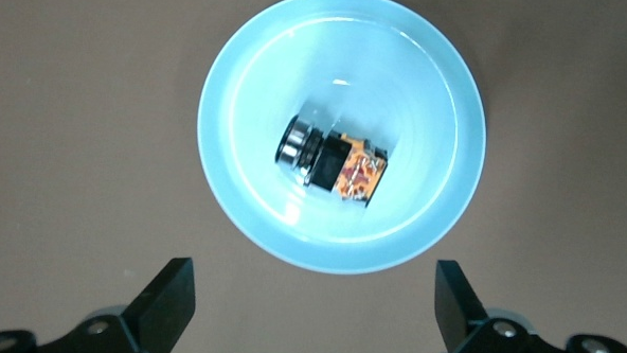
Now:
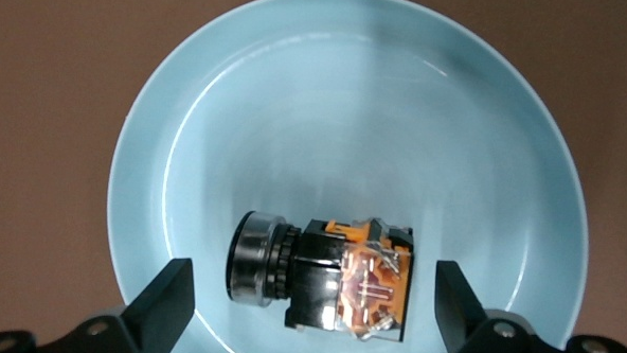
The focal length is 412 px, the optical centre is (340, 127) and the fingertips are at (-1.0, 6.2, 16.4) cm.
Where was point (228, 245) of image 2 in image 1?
[282, 132]
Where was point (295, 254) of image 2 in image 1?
[319, 146]
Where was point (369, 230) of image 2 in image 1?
[363, 144]
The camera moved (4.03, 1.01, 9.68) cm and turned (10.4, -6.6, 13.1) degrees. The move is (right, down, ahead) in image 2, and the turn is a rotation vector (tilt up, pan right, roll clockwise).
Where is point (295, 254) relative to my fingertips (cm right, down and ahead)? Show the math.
Match in image 1: (319, 146)
Lens distortion: small
With the camera's turn undone = (319, 146) rotated by (-10.4, 6.6, -13.1) degrees = (380, 221)
Parallax in x = 380 - 295 = 85 px
Pixels from centre = 380 - 340 = 40 px
Depth = (focal length * move right - pixels from centre * move ahead) / parallax = (412 * 4.03 - 40 * 9.68) / 85 = (1660.36 - 387.2) / 85 = 1273.16 / 85 = 15.0 cm
Right of the camera = (x - centre x) * depth / focal length = (295 - 340) * 15.0 / 412 = -1.6 cm
Down from the camera = (y - centre y) * depth / focal length = (254 - 127) * 15.0 / 412 = 4.6 cm
Offset = (right, down, depth) - fingertips = (-1.6, 4.6, 15.0) - (-1.0, 6.2, 16.4) = (-0.6, -1.6, -1.4) cm
Between the fingers? maybe
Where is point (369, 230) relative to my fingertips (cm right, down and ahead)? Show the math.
Match in image 1: (363, 144)
Lens distortion: small
With the camera's turn undone = (363, 144) rotated by (-10.4, 6.6, -13.1) degrees = (424, 209)
Parallax in x = 424 - 369 = 55 px
Pixels from centre = 424 - 340 = 84 px
Depth = (focal length * move right - pixels from centre * move ahead) / parallax = (412 * 4.03 - 84 * 9.68) / 55 = (1660.36 - 813.12) / 55 = 847.24 / 55 = 15.4 cm
Right of the camera = (x - centre x) * depth / focal length = (369 - 340) * 15.4 / 412 = 1.1 cm
Down from the camera = (y - centre y) * depth / focal length = (230 - 127) * 15.4 / 412 = 3.9 cm
Offset = (right, down, depth) - fingertips = (1.1, 3.9, 15.4) - (-1.0, 6.2, 16.4) = (2.1, -2.3, -1.0) cm
Between the fingers? no
